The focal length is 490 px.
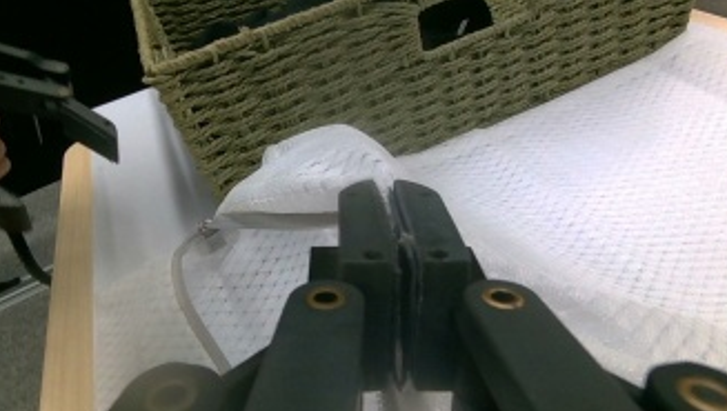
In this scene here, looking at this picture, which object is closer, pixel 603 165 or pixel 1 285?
pixel 603 165

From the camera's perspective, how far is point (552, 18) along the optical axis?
12.47 inches

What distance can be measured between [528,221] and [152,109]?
14.30 inches

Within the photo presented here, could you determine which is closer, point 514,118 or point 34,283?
point 514,118

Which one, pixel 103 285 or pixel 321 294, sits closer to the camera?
pixel 321 294

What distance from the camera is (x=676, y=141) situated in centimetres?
30.3

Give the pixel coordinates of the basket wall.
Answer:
[492, 49]

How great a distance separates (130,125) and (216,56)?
24.9cm

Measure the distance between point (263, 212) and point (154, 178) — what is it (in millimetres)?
231

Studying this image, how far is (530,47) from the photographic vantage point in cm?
32.4

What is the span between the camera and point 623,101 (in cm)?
33.9

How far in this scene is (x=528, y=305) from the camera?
0.07 m

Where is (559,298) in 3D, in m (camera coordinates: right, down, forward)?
(0.095, 0.045, 0.240)

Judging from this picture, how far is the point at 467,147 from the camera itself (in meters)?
0.33

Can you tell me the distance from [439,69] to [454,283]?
0.25 metres

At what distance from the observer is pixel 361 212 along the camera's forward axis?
9.8 cm

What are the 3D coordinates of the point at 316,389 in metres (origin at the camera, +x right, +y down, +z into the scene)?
(-0.005, 0.020, 0.054)

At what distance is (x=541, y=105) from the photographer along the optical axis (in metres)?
0.35
